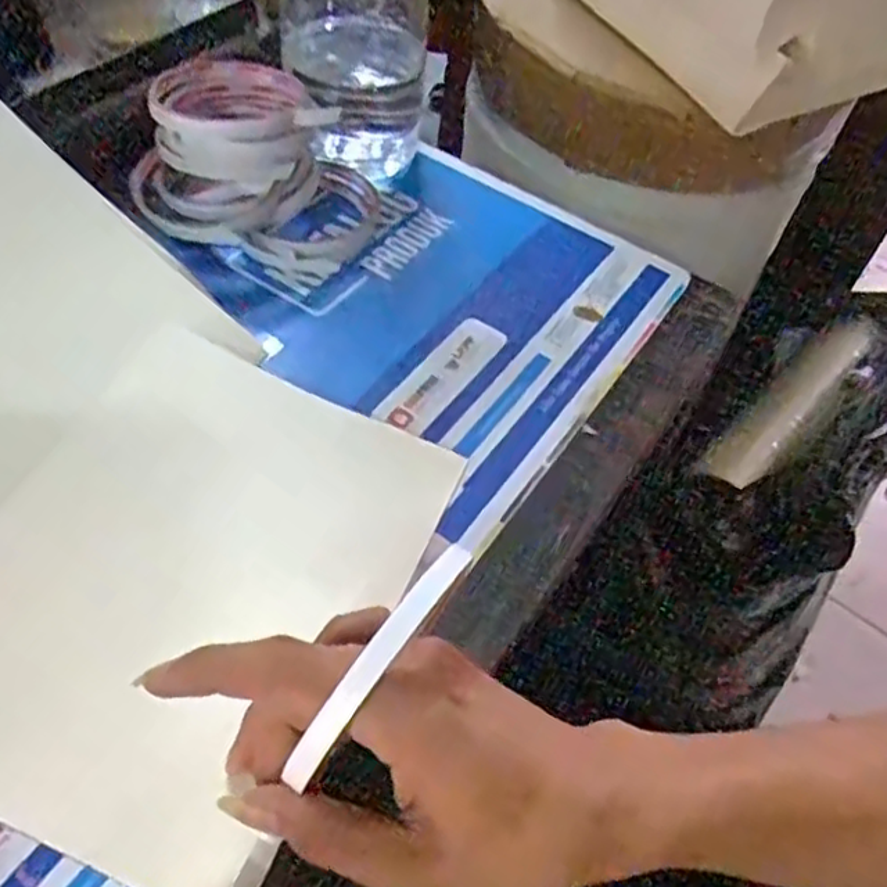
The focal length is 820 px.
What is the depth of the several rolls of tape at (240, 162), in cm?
46.5
